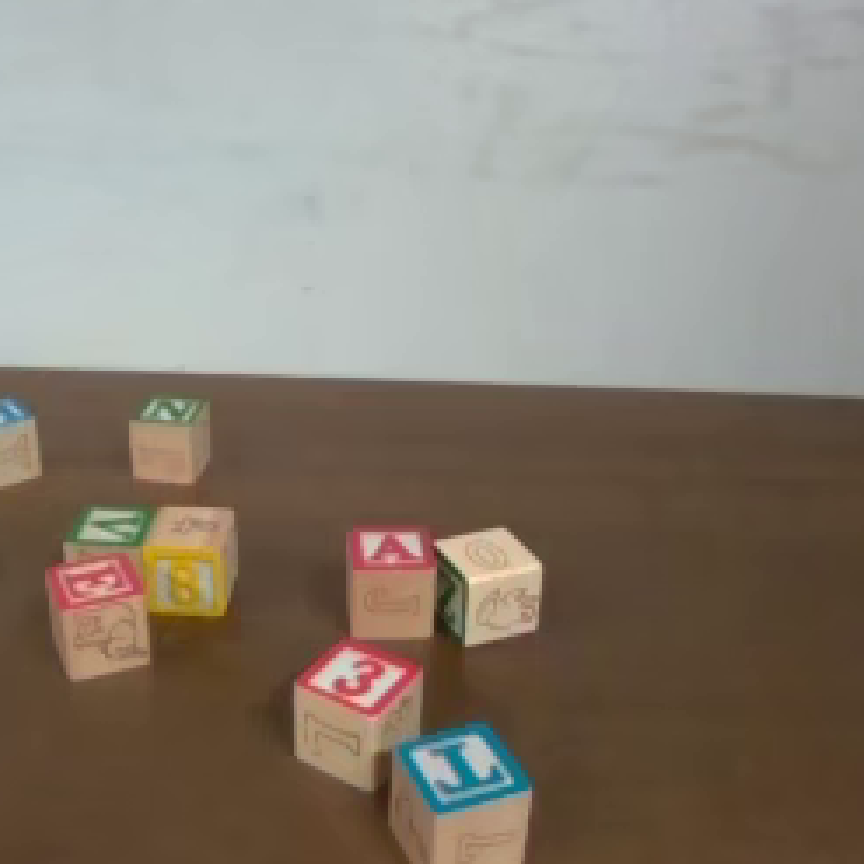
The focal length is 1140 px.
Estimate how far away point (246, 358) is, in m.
0.639
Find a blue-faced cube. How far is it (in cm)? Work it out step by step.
Location: (456, 774)
Endpoints: (394, 825), (528, 786)
Apparent size = sqrt((528 - 394)^2 + (825 - 786)^2) = 140 px
True size: about 4.1 cm
Distance = focal length * true size / apparent size = 1140 * 4.1 / 140 = 33.4 cm
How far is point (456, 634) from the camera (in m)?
0.419
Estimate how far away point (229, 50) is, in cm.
56.0
